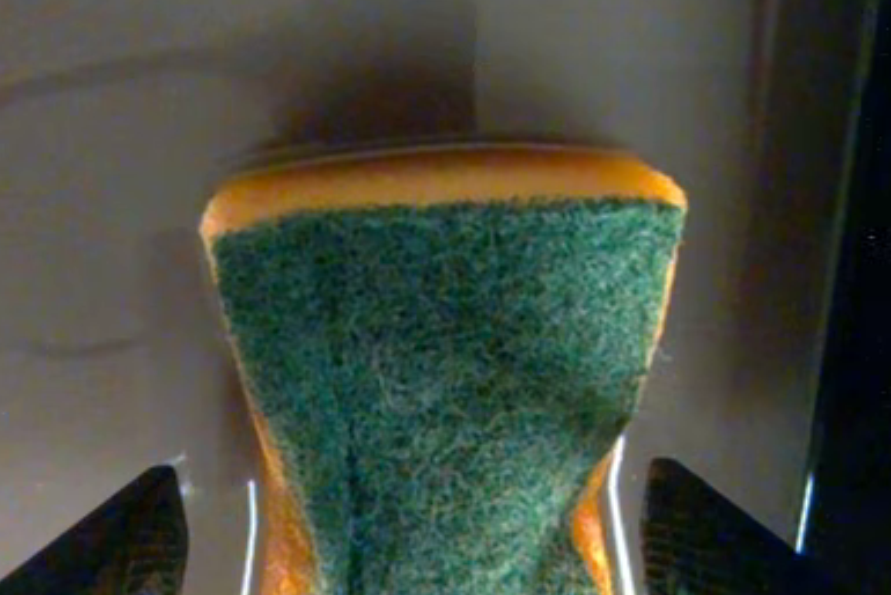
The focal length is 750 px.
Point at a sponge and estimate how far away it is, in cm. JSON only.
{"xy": [445, 278], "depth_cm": 8.4}
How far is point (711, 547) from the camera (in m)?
0.073
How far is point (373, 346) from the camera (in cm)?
8.6
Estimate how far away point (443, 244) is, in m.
0.083
